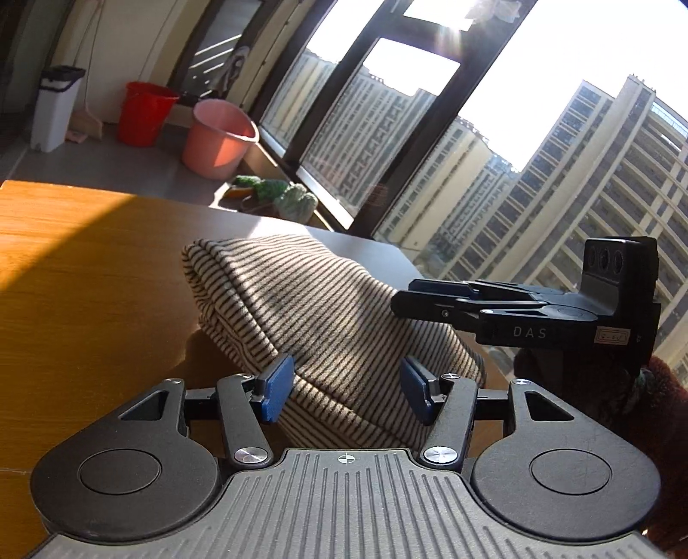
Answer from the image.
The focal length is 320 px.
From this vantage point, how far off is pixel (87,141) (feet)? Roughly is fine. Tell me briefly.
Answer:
About 4 feet from the camera.
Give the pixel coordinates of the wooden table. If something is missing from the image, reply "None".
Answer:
(86,275)
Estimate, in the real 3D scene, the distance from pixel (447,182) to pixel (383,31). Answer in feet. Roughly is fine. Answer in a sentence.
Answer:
My estimate is 3 feet.
